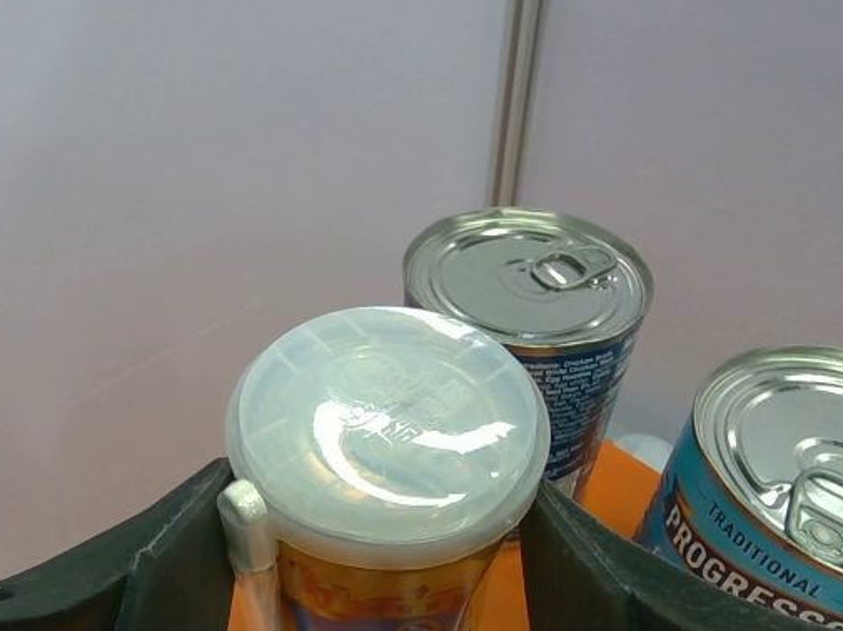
Q: Nudge the small white-topped can @ <386, 429> a little rightward in the picture: are the tall can @ <550, 282> and the small white-topped can @ <386, 429> then closer together or further apart?
A: closer together
Q: With view-space z negative in front of the camera, would the tall can @ <550, 282> or the small white-topped can @ <386, 429> have a z of greater magnitude? Answer the tall can @ <550, 282> or the small white-topped can @ <386, 429>.
A: the tall can
Q: If this photo were rotated 90 degrees clockwise, would the tall can @ <550, 282> be above or below the small white-topped can @ <386, 429>?
A: below
Q: Would the lens need a longer focus distance for the tall can @ <550, 282> than for the small white-topped can @ <386, 429>?
A: yes
